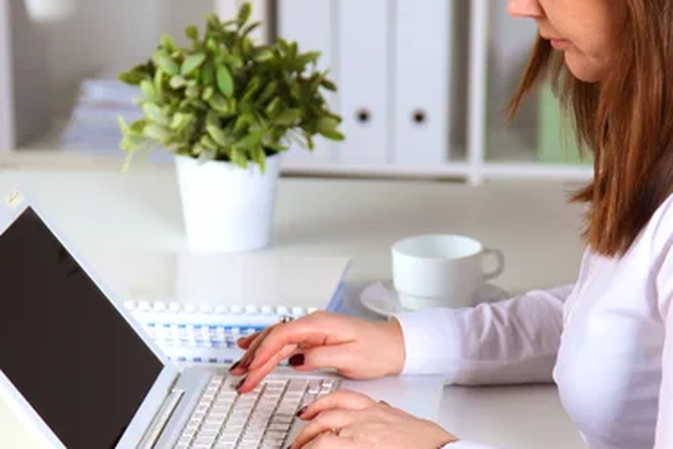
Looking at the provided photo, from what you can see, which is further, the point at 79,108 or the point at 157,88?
the point at 79,108

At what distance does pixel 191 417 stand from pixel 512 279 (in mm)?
547

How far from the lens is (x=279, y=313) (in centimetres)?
150

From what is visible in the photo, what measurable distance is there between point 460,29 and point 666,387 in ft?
7.21

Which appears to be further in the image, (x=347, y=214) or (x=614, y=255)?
(x=347, y=214)

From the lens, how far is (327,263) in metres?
1.70

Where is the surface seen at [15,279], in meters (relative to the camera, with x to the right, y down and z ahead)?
(-0.26, 0.04, 1.22)

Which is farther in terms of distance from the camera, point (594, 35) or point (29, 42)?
point (29, 42)

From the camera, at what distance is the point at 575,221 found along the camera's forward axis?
76.5 inches

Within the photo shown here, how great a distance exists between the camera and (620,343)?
120cm

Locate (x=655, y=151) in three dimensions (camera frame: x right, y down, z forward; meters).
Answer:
(0.24, -0.05, 1.16)

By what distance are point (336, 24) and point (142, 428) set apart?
5.53ft

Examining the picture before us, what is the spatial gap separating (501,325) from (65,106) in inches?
80.5

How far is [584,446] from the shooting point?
132 centimetres

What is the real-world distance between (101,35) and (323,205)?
1.47 m

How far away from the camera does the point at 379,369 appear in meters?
1.41

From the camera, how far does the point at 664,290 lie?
3.61ft

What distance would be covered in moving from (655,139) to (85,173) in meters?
1.15

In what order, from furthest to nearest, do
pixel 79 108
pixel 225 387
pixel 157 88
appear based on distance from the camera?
pixel 79 108
pixel 157 88
pixel 225 387

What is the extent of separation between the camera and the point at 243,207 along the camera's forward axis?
174 centimetres

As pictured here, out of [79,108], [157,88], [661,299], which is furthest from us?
[79,108]

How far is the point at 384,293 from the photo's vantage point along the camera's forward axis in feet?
5.45

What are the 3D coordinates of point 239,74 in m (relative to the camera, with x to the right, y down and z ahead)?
(-0.11, -0.17, 1.71)
